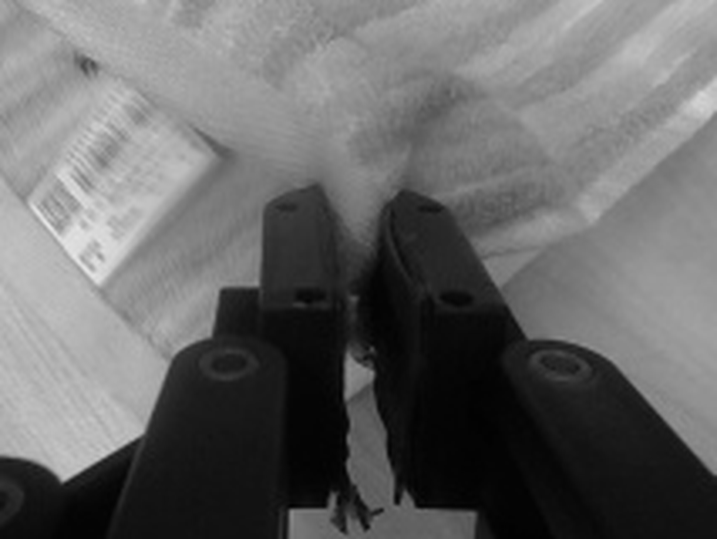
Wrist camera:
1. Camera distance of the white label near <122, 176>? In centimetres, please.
The white label near <122, 176> sits about 15.9cm away.
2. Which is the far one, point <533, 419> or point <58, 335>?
That's point <58, 335>.
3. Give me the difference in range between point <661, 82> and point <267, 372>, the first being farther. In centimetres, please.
Point <661, 82> is farther by 10.3cm.
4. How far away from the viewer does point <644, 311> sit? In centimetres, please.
Approximately 17.9cm.
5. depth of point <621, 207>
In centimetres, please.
Depth: 18.2cm.
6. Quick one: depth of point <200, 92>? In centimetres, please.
Depth: 13.1cm.
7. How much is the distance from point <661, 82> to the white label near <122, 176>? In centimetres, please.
My estimate is 12.6cm.
